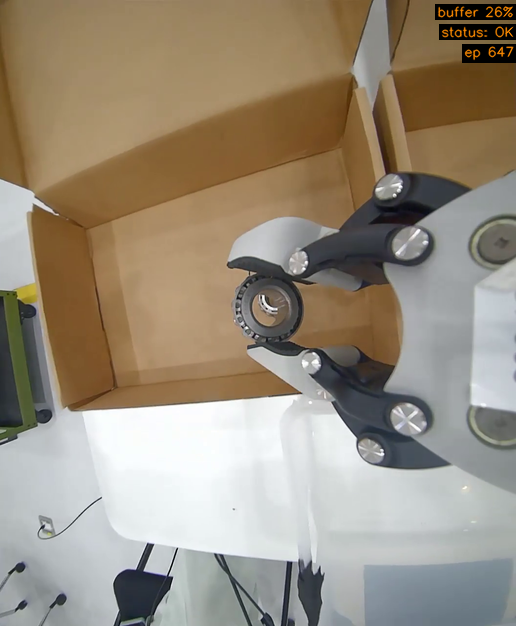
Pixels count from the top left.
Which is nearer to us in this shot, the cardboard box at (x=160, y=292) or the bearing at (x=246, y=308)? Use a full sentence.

Looking at the cardboard box at (x=160, y=292) and the bearing at (x=246, y=308), the camera sits closer to the bearing.

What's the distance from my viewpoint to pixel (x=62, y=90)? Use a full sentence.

Pixel (x=62, y=90) appears at a camera distance of 178 millimeters.

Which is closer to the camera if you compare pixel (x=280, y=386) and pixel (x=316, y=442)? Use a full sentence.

Between pixel (x=280, y=386) and pixel (x=316, y=442), the one closer to the camera is pixel (x=280, y=386).

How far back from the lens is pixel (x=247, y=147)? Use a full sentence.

The photo places pixel (x=247, y=147) at a depth of 192 millimeters.

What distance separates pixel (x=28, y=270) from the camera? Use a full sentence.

The distance from the camera to pixel (x=28, y=270) is 1044 millimeters.

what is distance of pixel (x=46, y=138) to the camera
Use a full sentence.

The camera depth at pixel (x=46, y=138) is 193 millimeters.

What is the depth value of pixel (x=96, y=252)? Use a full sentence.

The distance from the camera to pixel (x=96, y=252) is 270 millimeters.

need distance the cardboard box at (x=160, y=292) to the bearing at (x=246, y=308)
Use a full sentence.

The distance of the cardboard box at (x=160, y=292) from the bearing at (x=246, y=308) is about 170 millimeters.

